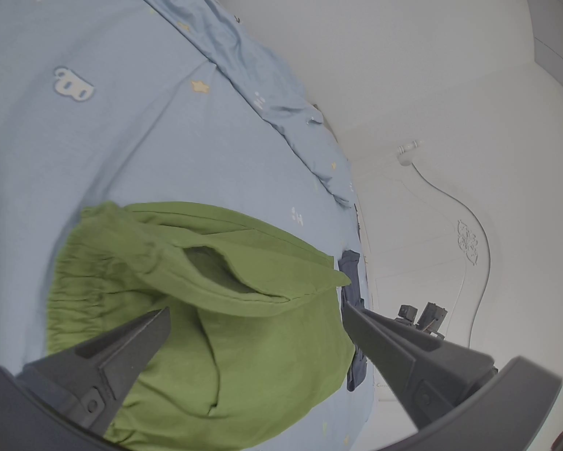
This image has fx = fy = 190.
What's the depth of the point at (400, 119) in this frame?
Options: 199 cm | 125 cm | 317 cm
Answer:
125 cm
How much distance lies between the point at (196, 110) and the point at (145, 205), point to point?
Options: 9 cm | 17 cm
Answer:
17 cm
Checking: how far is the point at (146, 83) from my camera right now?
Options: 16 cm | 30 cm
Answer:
16 cm
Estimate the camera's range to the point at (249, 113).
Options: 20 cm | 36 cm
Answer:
36 cm
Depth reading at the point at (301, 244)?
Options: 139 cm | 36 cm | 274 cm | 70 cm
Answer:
36 cm
